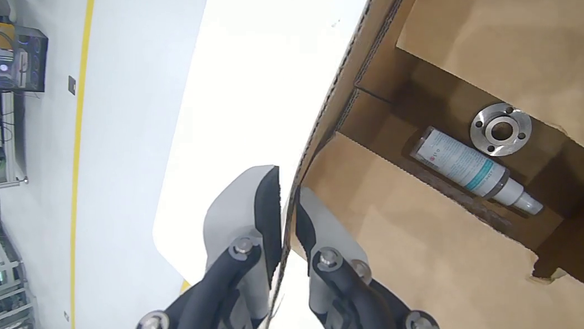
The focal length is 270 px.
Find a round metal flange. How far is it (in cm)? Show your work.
Pixel: (501, 129)
Opposite edges: (474, 117), (526, 143)
Apparent span = sqrt((526 - 474)^2 + (143 - 117)^2) = 58 px
True span: about 5.7 cm
Distance = focal length * true span / apparent span = 270 * 5.7 / 58 = 26.5 cm
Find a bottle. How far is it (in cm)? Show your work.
Pixel: (456, 161)
Opposite edges: (420, 140), (540, 210)
Apparent span = sqrt((540 - 420)^2 + (210 - 140)^2) = 139 px
True span: about 14.7 cm
Distance = focal length * true span / apparent span = 270 * 14.7 / 139 = 28.6 cm
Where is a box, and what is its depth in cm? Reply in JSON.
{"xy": [511, 292], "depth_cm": 17.1}
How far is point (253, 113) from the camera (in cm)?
43.7
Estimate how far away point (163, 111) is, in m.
1.45
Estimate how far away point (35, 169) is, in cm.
252.6
